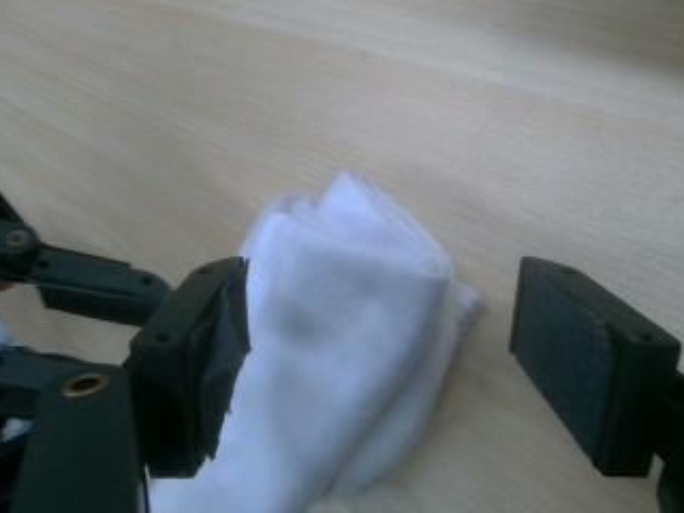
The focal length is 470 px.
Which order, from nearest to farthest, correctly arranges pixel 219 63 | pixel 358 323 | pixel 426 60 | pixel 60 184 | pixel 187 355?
1. pixel 187 355
2. pixel 358 323
3. pixel 426 60
4. pixel 219 63
5. pixel 60 184

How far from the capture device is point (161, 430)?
65 mm

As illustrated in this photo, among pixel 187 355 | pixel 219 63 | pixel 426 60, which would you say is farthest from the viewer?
pixel 219 63

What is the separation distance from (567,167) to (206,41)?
0.161 meters

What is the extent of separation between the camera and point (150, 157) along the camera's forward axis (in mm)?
208

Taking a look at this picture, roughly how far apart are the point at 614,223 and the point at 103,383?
0.122 meters

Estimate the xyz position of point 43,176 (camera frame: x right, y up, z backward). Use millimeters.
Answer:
(-156, 42, -241)

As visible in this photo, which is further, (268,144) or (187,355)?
(268,144)

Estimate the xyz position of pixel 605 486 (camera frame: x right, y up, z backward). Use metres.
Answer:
(0.064, -0.056, -0.113)

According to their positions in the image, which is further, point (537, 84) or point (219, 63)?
point (219, 63)

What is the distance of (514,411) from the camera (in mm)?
125

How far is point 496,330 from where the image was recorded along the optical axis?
0.130 metres

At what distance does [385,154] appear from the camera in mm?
155

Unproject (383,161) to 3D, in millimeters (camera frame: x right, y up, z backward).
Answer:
(14, 32, -155)

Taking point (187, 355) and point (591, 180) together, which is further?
point (591, 180)

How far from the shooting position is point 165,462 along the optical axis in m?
0.066

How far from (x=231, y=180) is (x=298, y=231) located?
0.099 metres

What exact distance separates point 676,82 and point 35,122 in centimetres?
29.2

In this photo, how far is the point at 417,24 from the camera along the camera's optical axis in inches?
6.25

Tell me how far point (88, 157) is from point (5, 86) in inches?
4.19

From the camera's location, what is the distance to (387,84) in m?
0.160

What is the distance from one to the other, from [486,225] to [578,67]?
0.052 metres

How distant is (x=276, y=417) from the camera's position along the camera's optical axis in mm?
123
